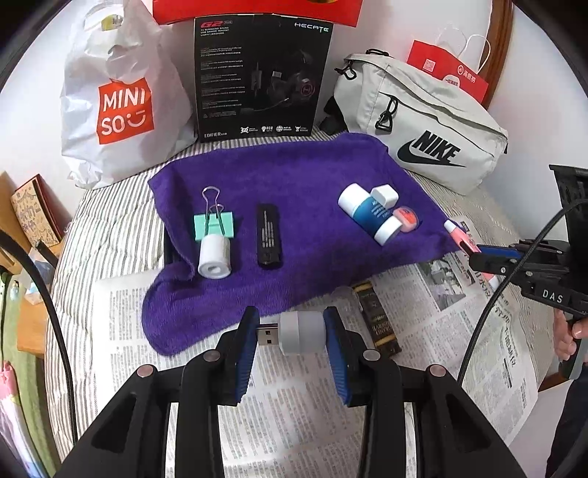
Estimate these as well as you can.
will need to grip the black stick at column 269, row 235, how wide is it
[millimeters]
22 mm
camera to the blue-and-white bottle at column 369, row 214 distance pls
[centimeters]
23.4 cm
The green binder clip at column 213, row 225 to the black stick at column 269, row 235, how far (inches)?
2.3 in
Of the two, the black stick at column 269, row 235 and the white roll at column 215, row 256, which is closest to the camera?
The white roll
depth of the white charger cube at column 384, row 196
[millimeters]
263 mm
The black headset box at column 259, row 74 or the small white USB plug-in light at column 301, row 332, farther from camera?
The black headset box
